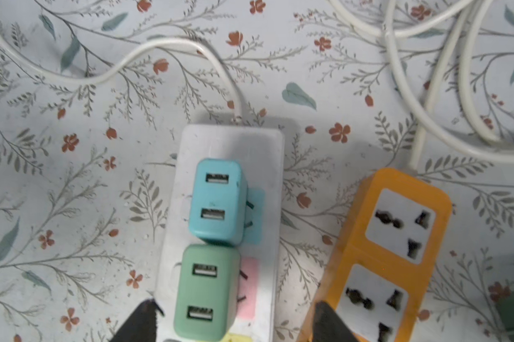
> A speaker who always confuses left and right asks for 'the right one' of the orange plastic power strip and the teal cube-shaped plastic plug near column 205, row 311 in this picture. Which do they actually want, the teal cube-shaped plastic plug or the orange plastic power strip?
the teal cube-shaped plastic plug
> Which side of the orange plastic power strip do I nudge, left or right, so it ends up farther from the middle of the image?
left
